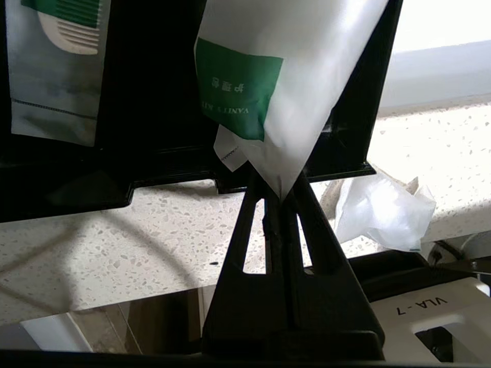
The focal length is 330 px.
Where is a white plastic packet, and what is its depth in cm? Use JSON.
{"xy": [385, 208], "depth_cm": 22.4}
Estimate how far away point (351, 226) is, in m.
0.231
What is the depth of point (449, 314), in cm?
37.5
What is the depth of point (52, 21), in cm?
14.0
